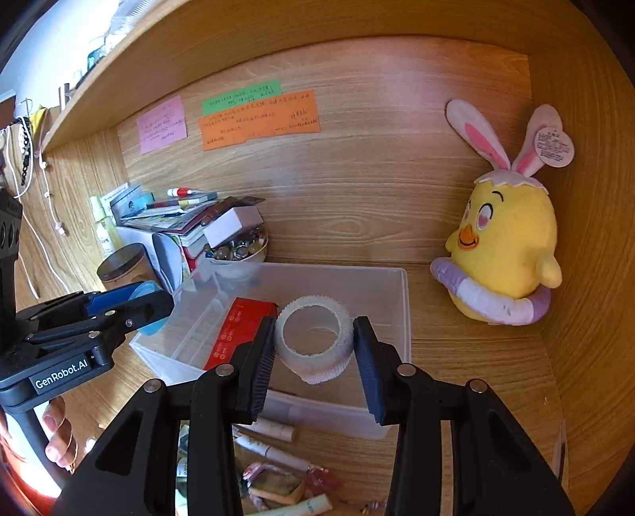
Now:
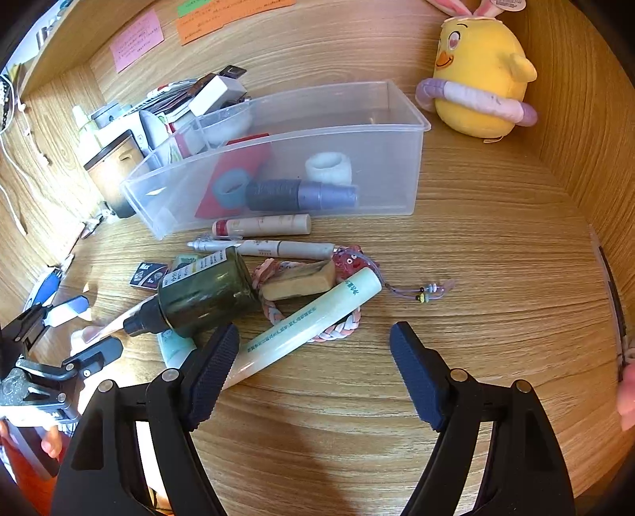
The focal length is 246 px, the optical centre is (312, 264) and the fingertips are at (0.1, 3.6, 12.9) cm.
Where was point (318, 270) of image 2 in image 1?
[291, 492]
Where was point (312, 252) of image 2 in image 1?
[292, 464]
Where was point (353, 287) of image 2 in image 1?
[311, 508]
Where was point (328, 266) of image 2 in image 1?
[298, 489]
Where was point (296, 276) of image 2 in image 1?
[274, 491]
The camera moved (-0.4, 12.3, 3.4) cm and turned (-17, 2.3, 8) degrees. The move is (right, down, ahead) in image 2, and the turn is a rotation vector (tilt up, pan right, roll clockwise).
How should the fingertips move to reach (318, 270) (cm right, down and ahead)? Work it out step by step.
Same point in image 1: (291, 492)
Lens distortion: too large to triangulate
Estimated depth ≈ 13.0 cm
Right of the camera = (x - centre x) × depth / focal length = (318 - 312) × 13.0 / 246 = 0.3 cm
Down from the camera = (y - centre y) × depth / focal length = (270 - 264) × 13.0 / 246 = 0.3 cm
Offset = (right, down, depth) - fingertips = (0.3, 0.3, 13.0) - (0.1, 3.6, 12.9) = (0.2, -3.3, 0.1) cm
Would the fingertips close on that exact spot? no
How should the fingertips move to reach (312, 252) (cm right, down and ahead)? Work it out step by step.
Same point in image 1: (292, 464)
Lens distortion: too large to triangulate
Estimated depth ≈ 15.9 cm
Right of the camera = (x - centre x) × depth / focal length = (312 - 312) × 15.9 / 246 = 0.0 cm
Down from the camera = (y - centre y) × depth / focal length = (252 - 264) × 15.9 / 246 = -0.8 cm
Offset = (right, down, depth) - fingertips = (0.0, -0.8, 15.9) - (0.1, 3.6, 12.9) = (-0.1, -4.4, 3.0) cm
Would the fingertips close on that exact spot? no
